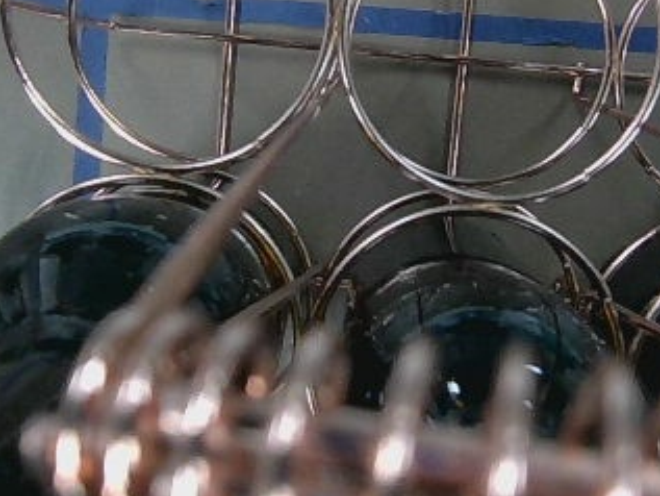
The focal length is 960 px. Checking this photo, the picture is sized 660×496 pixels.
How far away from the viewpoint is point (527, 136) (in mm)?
359

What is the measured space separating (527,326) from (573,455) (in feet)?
0.40

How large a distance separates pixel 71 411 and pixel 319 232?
27.8 cm

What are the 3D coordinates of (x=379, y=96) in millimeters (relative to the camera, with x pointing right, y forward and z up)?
(19, 360, 57)

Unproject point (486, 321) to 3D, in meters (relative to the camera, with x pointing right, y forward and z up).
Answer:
(0.034, 0.209, -0.016)

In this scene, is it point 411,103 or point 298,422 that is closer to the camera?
point 298,422

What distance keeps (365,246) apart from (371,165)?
0.103ft

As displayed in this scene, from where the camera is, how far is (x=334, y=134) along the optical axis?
36.3 centimetres

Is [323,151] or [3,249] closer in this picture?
[3,249]

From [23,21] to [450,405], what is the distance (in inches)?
9.62

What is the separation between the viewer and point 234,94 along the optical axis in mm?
364

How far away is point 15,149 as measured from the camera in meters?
0.37

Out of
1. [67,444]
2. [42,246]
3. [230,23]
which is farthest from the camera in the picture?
[230,23]

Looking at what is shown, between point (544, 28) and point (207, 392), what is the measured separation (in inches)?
11.67

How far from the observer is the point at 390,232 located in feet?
1.17

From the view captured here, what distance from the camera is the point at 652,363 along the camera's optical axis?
0.861ft

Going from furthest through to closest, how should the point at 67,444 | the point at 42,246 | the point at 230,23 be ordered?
the point at 230,23, the point at 42,246, the point at 67,444

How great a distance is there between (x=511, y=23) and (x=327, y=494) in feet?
0.97

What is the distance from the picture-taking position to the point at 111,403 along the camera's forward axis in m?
0.09

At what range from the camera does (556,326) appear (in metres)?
0.21

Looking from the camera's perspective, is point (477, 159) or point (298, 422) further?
point (477, 159)

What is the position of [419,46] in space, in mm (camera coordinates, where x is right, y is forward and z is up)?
(34, 357, 75)

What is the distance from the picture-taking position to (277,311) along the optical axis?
277 millimetres
